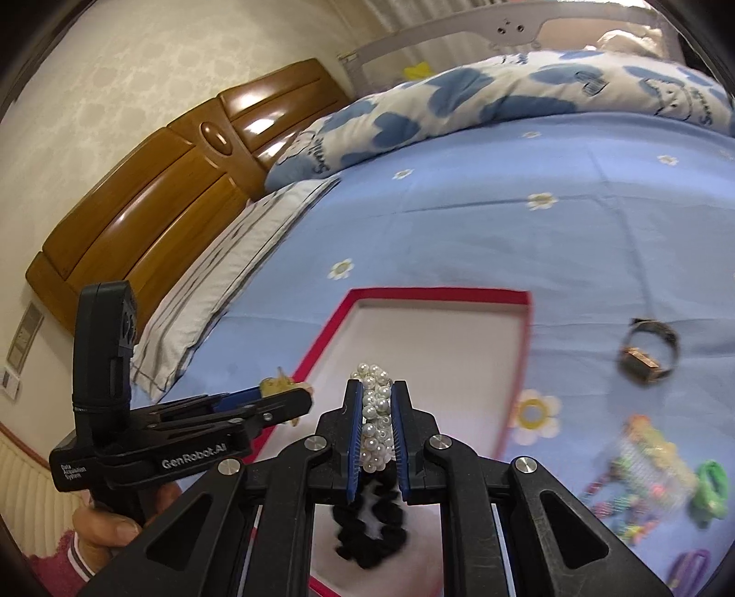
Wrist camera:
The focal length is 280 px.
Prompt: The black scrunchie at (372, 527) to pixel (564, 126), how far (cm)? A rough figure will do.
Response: 80 centimeters

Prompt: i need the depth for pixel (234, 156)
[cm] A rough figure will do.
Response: 91 centimeters

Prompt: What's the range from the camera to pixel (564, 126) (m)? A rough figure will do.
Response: 0.44 meters

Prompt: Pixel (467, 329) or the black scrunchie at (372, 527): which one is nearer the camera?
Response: The black scrunchie at (372, 527)

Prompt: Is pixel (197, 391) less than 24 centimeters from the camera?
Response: No

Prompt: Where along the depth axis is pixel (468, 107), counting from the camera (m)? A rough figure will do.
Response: 0.58 meters

